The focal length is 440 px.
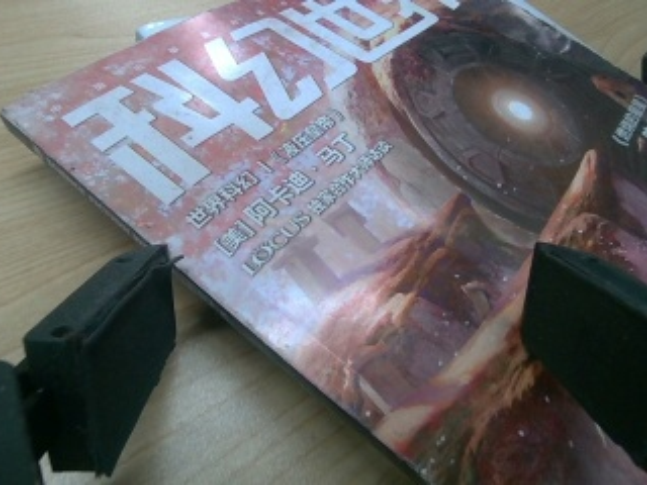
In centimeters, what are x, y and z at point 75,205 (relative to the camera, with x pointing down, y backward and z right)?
(-1.1, -12.1, -7.1)

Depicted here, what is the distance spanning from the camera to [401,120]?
0.439 feet

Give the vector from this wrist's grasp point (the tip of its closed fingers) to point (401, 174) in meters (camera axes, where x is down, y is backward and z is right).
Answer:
(-0.024, -0.004, 0.016)

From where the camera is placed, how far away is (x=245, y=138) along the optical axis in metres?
0.111

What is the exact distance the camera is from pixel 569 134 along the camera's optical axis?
0.152 meters

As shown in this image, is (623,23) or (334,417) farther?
(623,23)

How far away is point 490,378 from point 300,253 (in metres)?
0.046

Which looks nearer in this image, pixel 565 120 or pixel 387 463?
pixel 387 463

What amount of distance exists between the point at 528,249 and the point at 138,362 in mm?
91

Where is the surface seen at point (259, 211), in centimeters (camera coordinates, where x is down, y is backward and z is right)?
(-0.7, -9.8, -1.4)

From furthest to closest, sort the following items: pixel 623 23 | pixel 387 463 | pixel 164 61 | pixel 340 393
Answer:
pixel 623 23 > pixel 164 61 > pixel 387 463 > pixel 340 393

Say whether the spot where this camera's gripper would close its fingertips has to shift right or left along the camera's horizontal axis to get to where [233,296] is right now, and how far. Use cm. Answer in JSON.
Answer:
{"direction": "left", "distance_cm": 2.3}

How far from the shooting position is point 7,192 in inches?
4.63

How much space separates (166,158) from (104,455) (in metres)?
0.064

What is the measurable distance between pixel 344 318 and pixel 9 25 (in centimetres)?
17.0

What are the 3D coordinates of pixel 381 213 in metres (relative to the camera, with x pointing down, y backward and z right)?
(-0.007, -0.105, 0.014)

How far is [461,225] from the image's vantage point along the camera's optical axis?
0.109 m

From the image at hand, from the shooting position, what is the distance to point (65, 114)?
4.02 inches

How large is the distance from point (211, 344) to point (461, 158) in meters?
0.087

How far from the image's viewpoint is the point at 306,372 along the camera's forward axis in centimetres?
8.2

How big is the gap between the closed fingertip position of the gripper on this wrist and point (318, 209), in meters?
0.019

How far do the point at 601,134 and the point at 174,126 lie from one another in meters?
0.143

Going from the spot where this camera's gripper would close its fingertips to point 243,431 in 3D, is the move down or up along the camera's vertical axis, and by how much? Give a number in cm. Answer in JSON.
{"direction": "down", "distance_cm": 3.7}

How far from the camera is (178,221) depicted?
9.3 centimetres

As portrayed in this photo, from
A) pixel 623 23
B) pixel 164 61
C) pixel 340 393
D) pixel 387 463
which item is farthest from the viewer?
pixel 623 23

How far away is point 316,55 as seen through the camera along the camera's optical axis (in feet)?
0.484

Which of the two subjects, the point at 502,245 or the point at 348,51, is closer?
the point at 502,245
